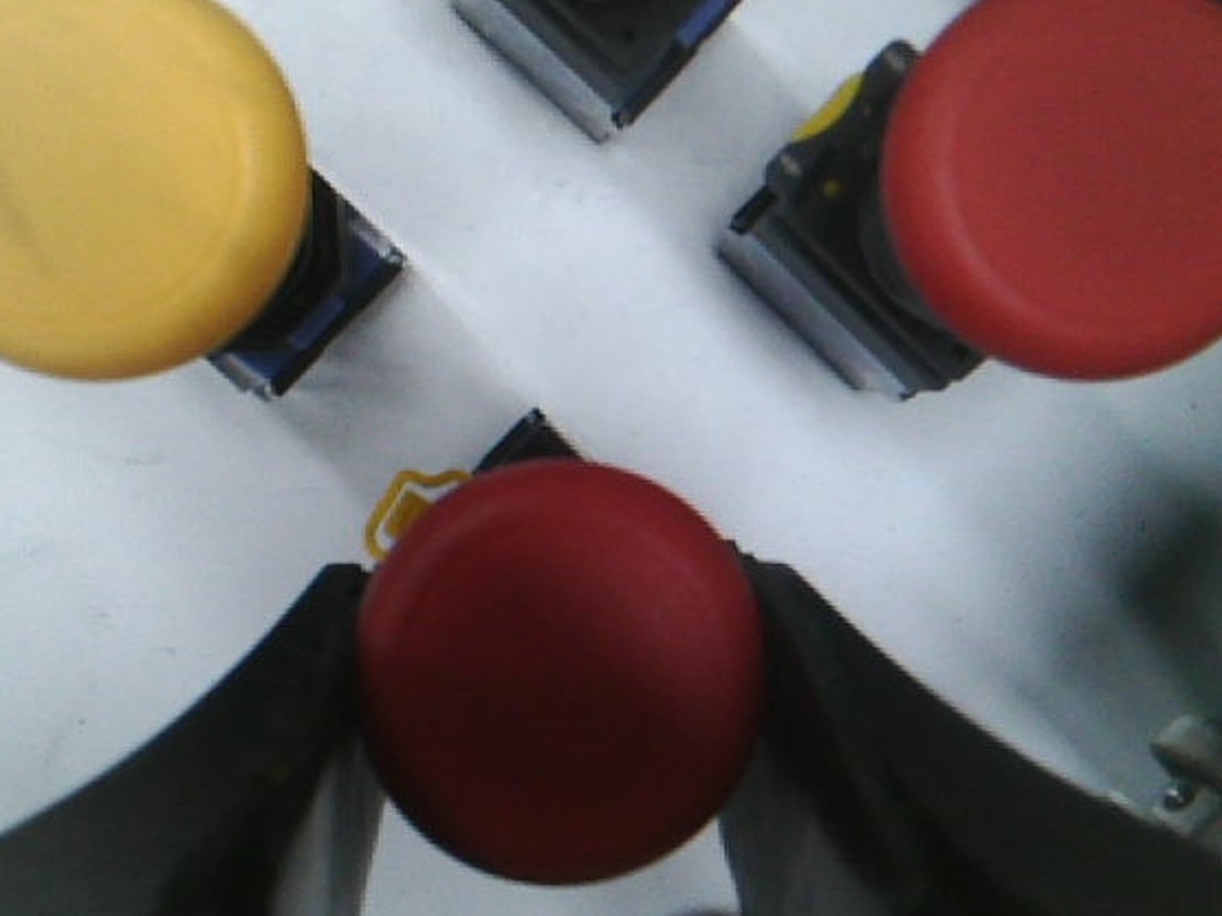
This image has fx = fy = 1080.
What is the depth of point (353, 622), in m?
0.11
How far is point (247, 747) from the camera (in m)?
0.08
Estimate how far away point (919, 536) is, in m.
0.17
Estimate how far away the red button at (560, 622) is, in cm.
9.8
